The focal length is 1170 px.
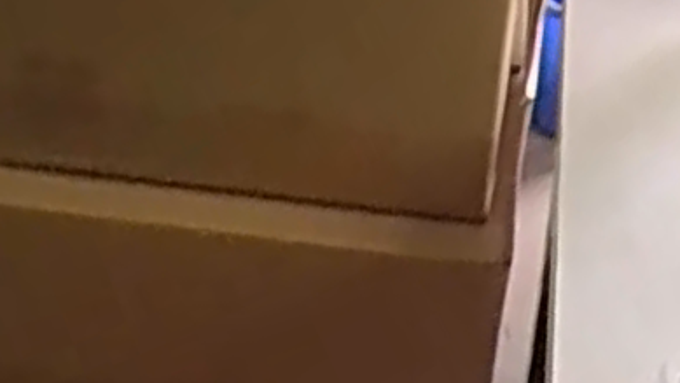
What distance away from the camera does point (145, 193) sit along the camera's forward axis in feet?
2.90

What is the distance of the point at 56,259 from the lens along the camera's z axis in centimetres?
90.6

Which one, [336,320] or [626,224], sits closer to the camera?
[626,224]

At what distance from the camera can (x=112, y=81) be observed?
873 mm

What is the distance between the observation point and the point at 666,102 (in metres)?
0.85

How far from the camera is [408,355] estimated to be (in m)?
0.90

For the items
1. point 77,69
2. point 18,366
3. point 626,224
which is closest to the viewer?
point 626,224

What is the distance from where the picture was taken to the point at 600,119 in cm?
81.7

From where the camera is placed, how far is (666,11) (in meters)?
0.96

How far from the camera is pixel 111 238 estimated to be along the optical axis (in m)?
0.89

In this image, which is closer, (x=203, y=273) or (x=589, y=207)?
(x=589, y=207)

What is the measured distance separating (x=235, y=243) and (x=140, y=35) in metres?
0.17

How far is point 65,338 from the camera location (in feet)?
3.15

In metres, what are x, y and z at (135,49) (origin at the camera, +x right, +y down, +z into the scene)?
(-0.151, -0.104, 0.856)

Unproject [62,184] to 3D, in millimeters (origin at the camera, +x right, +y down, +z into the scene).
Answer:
(-210, -5, 877)

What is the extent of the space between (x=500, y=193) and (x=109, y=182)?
0.963 feet

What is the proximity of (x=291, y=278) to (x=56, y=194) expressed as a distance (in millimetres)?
187

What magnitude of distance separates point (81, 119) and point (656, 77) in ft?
1.45

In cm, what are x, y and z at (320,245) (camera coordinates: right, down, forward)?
(-1.5, 4.0, 86.9)

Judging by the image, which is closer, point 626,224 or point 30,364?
point 626,224

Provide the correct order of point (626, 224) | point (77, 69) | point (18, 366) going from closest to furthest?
point (626, 224)
point (77, 69)
point (18, 366)

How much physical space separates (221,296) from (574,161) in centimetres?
30.6

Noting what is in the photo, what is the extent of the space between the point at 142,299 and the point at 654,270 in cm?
42.3
